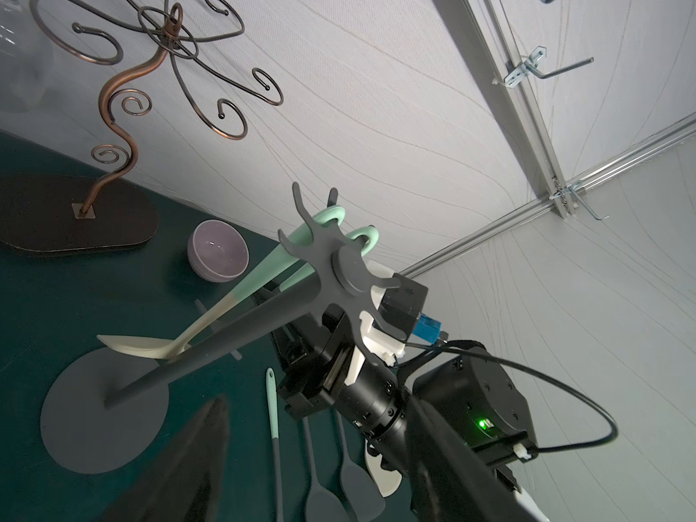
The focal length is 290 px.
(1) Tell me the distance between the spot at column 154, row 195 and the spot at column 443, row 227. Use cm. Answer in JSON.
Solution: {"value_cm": 73.8}
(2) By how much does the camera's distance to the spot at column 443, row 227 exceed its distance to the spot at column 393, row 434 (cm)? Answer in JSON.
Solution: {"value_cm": 64.3}
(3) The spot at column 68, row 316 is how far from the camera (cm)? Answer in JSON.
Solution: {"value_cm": 35.2}
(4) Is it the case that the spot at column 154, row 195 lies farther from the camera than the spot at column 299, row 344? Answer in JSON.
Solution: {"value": true}
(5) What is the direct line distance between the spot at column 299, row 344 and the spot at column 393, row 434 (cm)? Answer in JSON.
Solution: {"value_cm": 9.8}
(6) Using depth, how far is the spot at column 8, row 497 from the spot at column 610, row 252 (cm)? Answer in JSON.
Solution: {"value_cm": 108.8}
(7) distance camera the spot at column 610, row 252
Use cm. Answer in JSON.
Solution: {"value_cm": 75.0}
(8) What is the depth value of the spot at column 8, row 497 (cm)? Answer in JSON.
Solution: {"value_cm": 26.2}
